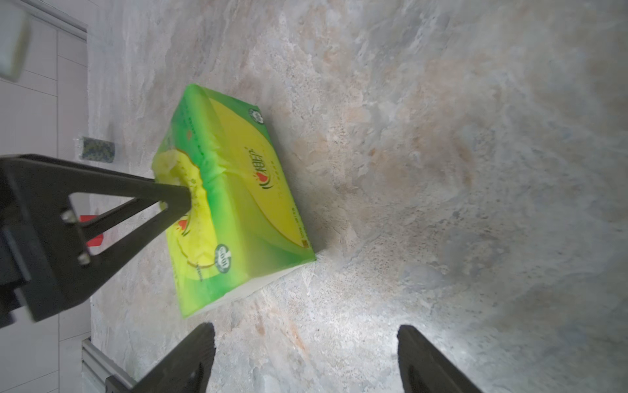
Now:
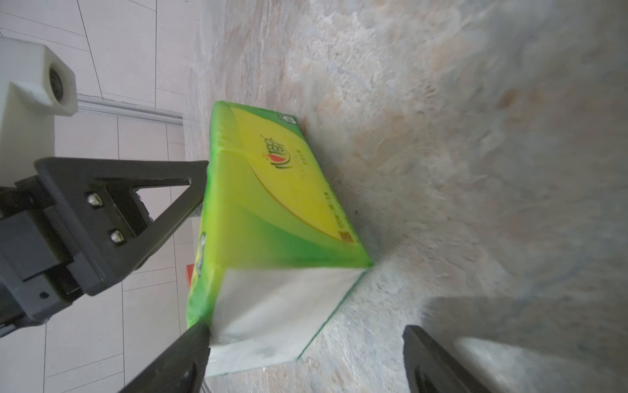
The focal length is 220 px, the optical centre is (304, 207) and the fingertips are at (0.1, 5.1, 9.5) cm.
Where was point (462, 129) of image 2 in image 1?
[353, 160]
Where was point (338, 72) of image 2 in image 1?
[291, 90]
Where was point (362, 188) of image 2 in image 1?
[294, 177]
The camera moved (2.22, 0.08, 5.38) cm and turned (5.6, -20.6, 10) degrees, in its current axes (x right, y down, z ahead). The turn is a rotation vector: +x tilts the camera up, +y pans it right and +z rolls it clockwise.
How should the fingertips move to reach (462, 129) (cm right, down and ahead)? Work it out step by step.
Match in image 1: (353, 160)
Lens distortion: small
Without the rotation = (353, 160) rotated by (-5.6, 20.6, -10) degrees = (436, 160)
Shift in y = 160 - 129 = 31 px
Pixels from centre = 160 - 207 = -47 px
Depth = (focal length × move down - pixels from centre × move ahead) / shift = (220 × 0.08 - (-47) × 5.38) / 31 = (17.6 - (-252.86)) / 31 = 270.46 / 31 = 8.7 cm
Right of the camera ≈ 6.3 cm
Down from the camera ≈ -2.9 cm
Offset = (right, down, depth) - fingertips = (6.3, -2.9, 8.7) - (0.1, 5.1, 9.5) = (6.2, -8.0, -0.8) cm
If I closed now, would that point be between the fingertips? no
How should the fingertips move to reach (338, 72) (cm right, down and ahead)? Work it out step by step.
Match in image 1: (291, 90)
Lens distortion: small
Without the rotation = (291, 90) rotated by (-5.6, 20.6, -10) degrees = (352, 111)
Shift in y = 111 - 72 = 39 px
Pixels from centre = 111 - 207 = -96 px
Depth = (focal length × move down - pixels from centre × move ahead) / shift = (220 × 0.08 - (-96) × 5.38) / 39 = (17.6 - (-516.48)) / 39 = 534.08 / 39 = 13.7 cm
Right of the camera ≈ 2.1 cm
Down from the camera ≈ -7.8 cm
Offset = (right, down, depth) - fingertips = (2.1, -7.8, 13.7) - (0.1, 5.1, 9.5) = (2.0, -12.9, 4.2) cm
If I closed now, would that point be between the fingertips? no
